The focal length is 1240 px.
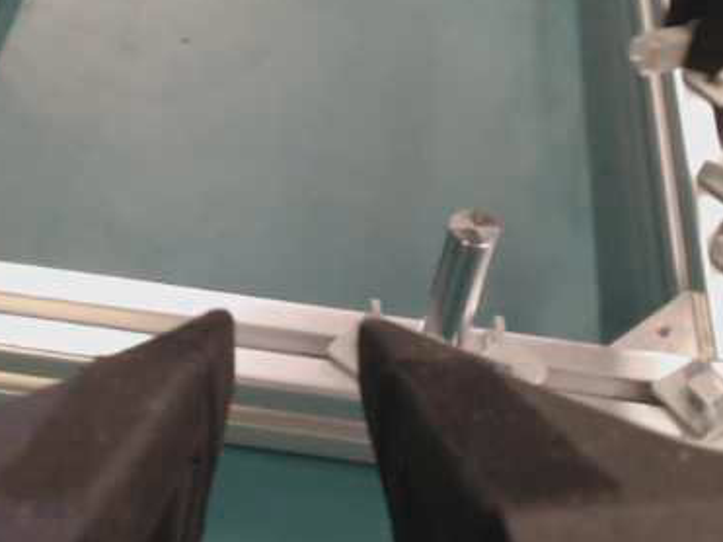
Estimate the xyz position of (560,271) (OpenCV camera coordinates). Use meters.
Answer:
(0.063, 0.000, 0.399)

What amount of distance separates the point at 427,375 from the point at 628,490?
40mm

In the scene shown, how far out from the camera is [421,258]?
39.3 centimetres

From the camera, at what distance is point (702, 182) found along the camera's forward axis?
0.392 meters

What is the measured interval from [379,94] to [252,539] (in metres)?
0.187

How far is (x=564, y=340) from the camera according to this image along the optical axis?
37.8 centimetres

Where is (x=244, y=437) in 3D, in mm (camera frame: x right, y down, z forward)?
(-32, 45, 334)

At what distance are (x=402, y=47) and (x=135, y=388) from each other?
36.9cm

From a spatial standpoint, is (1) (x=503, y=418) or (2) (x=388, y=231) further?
(2) (x=388, y=231)

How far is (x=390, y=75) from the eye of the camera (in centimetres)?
45.4

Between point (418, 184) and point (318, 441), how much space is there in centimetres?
11.7

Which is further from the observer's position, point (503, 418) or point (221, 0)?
point (221, 0)

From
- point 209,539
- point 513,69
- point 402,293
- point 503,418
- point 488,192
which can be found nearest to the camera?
point 503,418

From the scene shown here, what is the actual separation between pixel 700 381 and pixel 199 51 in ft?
0.713

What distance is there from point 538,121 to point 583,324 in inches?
3.68

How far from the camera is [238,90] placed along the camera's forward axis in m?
0.437

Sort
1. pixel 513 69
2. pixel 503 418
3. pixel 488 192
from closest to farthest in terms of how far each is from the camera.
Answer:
1. pixel 503 418
2. pixel 488 192
3. pixel 513 69

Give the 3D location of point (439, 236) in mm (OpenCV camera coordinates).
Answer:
(25, -11, 402)

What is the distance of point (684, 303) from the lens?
1.203ft

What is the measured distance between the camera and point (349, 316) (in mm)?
340

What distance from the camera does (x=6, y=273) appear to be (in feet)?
1.087

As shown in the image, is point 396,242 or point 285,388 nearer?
point 285,388

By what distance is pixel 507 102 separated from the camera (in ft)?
1.484
